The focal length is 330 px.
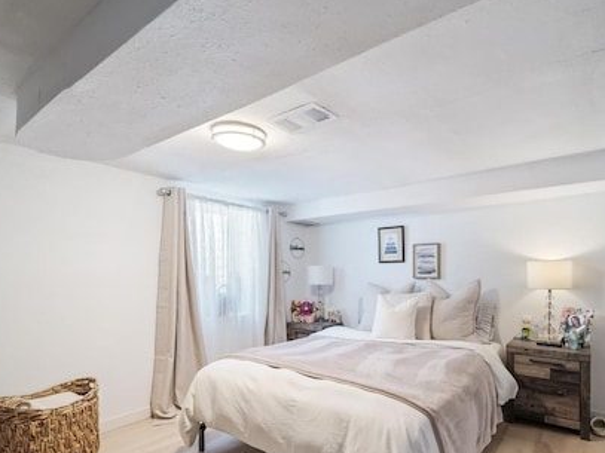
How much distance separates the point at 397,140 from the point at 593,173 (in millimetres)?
1516

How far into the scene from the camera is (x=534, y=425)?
93.8 inches

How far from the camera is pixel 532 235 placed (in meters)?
2.88

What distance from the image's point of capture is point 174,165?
313 centimetres

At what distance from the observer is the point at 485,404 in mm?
1901

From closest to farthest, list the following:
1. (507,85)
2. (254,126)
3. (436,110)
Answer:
(507,85), (436,110), (254,126)

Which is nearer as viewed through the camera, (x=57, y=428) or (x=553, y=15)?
(x=553, y=15)

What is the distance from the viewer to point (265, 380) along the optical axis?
79.8 inches

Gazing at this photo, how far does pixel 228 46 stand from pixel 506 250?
3.04 m

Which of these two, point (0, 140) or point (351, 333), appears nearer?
point (0, 140)

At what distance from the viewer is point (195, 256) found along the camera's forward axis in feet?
12.2

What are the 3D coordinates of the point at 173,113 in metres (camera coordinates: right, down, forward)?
(-0.54, -0.49, 1.67)

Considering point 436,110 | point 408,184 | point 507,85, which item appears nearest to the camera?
point 507,85

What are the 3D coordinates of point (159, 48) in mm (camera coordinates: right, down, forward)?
(-422, -547, 1206)

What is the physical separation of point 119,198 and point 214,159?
3.36 ft

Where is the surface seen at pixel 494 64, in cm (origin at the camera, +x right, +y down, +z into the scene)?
(82, -68, 137)

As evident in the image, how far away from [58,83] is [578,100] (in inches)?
92.4

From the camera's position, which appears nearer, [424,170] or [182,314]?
[424,170]

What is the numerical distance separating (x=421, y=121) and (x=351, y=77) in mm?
591

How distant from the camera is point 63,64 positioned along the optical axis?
1574mm

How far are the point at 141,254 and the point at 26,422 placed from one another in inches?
58.0

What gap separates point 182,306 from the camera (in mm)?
3399

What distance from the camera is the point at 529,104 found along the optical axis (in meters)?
1.64
